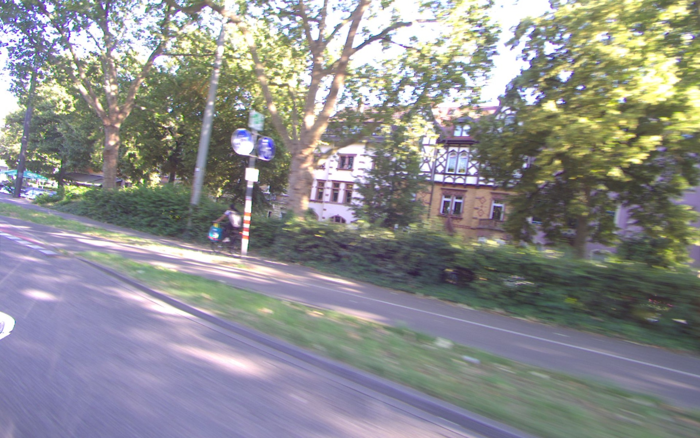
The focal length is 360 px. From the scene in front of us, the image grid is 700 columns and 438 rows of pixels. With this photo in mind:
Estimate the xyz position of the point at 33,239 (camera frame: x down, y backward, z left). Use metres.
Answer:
(0.27, -9.76, 8.63)

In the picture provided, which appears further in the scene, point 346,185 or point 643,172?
point 346,185

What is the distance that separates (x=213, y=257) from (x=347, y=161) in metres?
30.3

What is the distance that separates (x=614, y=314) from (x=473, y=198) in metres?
26.6

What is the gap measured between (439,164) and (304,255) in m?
26.5

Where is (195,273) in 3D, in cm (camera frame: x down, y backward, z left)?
(94, -776, 337)

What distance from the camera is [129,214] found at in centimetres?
1676

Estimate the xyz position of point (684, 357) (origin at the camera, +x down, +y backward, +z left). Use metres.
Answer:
(2.07, -6.01, -5.57)

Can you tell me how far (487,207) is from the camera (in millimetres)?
32043

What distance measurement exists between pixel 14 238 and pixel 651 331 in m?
15.1

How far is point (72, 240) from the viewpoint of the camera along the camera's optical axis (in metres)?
10.6

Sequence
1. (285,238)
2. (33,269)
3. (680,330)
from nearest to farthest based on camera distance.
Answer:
(33,269), (680,330), (285,238)

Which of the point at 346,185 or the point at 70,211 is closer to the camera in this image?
the point at 70,211

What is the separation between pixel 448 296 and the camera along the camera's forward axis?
8.47 meters

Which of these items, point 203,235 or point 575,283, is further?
point 203,235

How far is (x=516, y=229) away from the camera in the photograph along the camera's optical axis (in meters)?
21.2

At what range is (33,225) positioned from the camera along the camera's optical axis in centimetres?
1276

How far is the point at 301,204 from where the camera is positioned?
11.9 m

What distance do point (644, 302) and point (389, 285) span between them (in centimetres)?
511

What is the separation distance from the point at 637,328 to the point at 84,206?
21954 mm

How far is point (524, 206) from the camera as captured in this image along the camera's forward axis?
20.6 m

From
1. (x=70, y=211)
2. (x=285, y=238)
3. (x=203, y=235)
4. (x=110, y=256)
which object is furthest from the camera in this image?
(x=70, y=211)

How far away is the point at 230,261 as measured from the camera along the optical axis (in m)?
9.69
